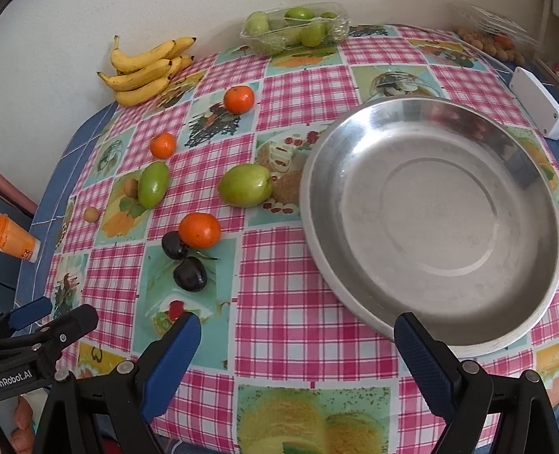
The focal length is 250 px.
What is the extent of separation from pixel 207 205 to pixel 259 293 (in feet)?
0.37

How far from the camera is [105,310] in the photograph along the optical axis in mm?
235

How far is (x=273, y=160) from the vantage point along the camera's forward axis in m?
0.25

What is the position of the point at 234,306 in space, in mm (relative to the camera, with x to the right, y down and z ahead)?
(-37, 65, 196)

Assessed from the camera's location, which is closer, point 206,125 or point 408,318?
point 408,318

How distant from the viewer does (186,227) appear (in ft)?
0.67

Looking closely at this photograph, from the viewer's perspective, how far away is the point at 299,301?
7.22 inches

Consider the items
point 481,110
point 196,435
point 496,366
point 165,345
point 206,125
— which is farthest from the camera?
point 206,125

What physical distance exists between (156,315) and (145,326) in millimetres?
18

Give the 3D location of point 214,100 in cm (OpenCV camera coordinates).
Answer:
(-10.1, -19.3, 34.1)

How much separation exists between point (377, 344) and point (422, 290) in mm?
52

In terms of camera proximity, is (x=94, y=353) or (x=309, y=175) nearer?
(x=309, y=175)

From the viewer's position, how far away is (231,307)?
0.643ft

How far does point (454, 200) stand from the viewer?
18.1 centimetres

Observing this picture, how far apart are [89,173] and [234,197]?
39.7 centimetres

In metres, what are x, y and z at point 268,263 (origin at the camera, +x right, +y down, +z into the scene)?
(-0.009, 0.030, 0.204)

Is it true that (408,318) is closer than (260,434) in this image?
Yes

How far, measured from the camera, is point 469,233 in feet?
0.55

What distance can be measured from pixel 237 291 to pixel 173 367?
12.4cm

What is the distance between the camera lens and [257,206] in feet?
0.77

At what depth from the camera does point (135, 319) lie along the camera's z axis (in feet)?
0.71

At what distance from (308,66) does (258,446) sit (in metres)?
0.45

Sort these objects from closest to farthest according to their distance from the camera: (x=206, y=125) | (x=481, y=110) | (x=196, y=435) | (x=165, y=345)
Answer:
(x=165, y=345) < (x=196, y=435) < (x=481, y=110) < (x=206, y=125)
